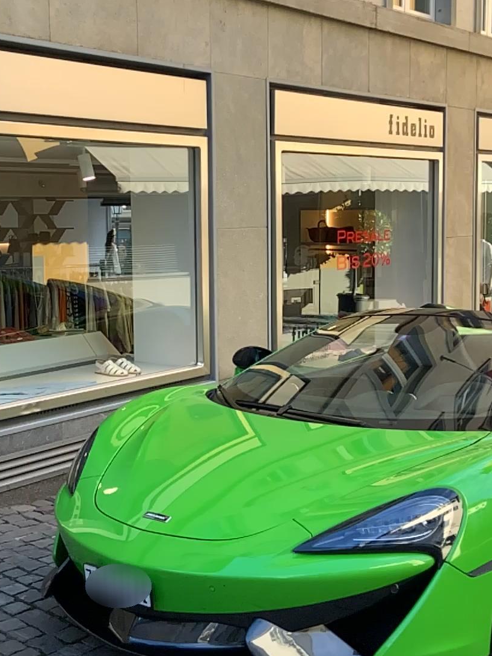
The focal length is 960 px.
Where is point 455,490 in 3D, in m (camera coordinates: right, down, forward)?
(0.65, 0.50, 3.00)

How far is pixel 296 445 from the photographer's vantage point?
3391 mm

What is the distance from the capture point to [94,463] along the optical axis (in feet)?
12.2

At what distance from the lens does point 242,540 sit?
295 centimetres

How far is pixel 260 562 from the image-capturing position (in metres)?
2.86

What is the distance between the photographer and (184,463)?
343 cm

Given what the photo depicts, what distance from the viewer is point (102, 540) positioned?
317 cm

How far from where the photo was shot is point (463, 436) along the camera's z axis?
11.2 ft

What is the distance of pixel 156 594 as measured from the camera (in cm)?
298

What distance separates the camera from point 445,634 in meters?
2.88
